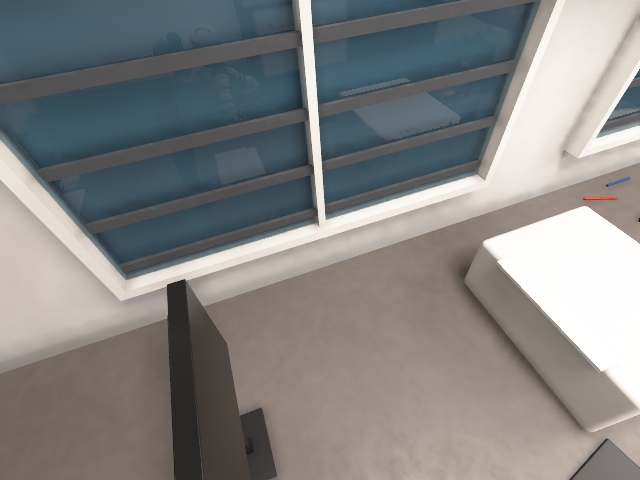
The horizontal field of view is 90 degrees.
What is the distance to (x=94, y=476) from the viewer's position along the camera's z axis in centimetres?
81.1

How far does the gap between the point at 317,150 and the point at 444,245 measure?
654 mm

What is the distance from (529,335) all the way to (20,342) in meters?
1.602

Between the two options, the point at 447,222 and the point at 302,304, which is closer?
the point at 302,304

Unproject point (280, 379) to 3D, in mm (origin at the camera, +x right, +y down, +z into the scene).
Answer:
(-115, 408, 941)

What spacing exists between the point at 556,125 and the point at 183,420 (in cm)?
155.4

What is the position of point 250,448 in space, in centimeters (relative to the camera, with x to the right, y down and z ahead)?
(-16.8, 50.4, 77.9)

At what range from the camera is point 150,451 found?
33.06 inches

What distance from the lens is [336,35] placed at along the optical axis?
0.713 metres

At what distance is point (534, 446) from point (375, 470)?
398 millimetres

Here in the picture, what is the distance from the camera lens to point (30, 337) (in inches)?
42.77

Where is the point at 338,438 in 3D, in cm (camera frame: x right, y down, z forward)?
(4.8, 51.3, 83.3)

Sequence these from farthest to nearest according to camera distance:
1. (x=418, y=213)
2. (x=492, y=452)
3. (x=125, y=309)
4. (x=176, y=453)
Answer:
1. (x=418, y=213)
2. (x=125, y=309)
3. (x=492, y=452)
4. (x=176, y=453)

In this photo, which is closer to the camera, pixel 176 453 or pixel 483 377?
pixel 176 453

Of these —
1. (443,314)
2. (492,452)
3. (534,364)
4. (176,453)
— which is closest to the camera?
(176,453)

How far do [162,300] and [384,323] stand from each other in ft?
2.629

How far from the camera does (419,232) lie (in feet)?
4.777

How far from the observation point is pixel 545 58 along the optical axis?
3.340ft

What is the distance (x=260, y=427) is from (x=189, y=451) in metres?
0.456

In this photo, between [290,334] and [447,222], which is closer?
[290,334]

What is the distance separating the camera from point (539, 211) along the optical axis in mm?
1326

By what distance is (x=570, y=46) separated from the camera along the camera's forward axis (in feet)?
3.344

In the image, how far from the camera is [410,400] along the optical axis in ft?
2.895
